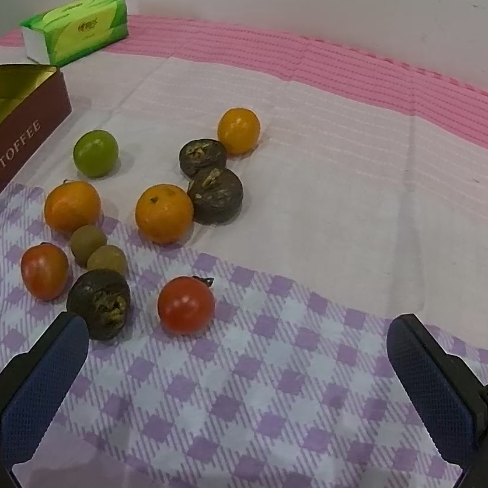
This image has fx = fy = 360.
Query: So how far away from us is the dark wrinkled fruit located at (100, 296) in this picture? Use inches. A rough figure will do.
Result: 7 in, roughly.
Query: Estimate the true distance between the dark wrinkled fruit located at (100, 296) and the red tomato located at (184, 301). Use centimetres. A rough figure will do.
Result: Estimated: 4 cm.
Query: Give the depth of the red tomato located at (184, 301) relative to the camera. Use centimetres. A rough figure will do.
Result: Looks like 18 cm.
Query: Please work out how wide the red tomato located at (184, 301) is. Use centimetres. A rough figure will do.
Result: I'd estimate 3 cm.
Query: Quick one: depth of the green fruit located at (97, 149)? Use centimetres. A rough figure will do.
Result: It's 26 cm away.
